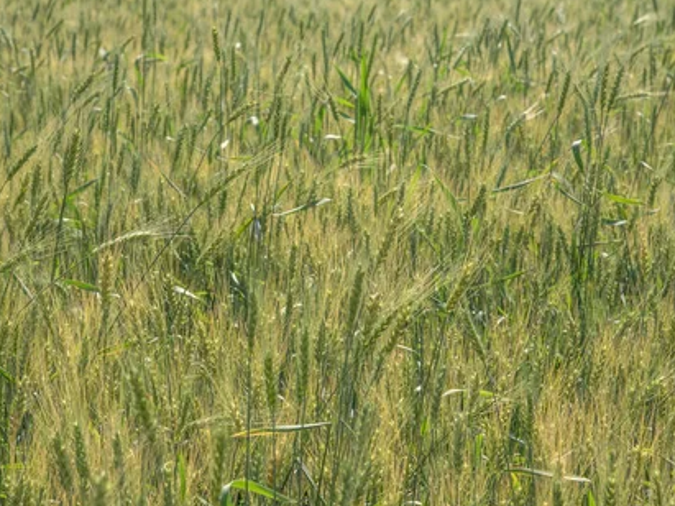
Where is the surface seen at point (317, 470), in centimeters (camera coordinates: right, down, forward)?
(-3, 29, 139)

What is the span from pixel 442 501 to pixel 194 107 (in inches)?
89.7

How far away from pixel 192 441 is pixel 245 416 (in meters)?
0.12

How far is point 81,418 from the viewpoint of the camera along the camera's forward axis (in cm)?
125

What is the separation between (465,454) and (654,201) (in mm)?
1188

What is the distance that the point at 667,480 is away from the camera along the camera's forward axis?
54.7 inches

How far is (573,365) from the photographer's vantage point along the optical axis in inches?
66.9

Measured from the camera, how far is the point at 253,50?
3832 mm

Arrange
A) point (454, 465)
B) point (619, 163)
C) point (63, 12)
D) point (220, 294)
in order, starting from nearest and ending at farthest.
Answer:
point (454, 465) < point (220, 294) < point (619, 163) < point (63, 12)

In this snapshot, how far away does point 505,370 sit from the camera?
5.43ft

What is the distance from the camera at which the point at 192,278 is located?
206cm

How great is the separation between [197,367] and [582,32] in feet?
13.9

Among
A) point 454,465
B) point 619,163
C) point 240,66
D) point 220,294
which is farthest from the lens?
point 240,66

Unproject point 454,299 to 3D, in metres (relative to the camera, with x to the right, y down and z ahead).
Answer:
(0.16, 0.06, 1.45)

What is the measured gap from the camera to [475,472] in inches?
52.3

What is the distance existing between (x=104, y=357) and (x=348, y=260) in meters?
0.46

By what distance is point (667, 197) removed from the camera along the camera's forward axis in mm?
2413

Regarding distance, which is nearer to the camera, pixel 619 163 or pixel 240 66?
pixel 619 163

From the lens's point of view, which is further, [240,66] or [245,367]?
[240,66]

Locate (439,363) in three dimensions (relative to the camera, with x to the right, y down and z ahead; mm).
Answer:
(144, 156, 1494)

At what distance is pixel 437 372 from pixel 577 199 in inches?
33.5

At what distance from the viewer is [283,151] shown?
238cm

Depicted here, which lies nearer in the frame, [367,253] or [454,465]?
[454,465]
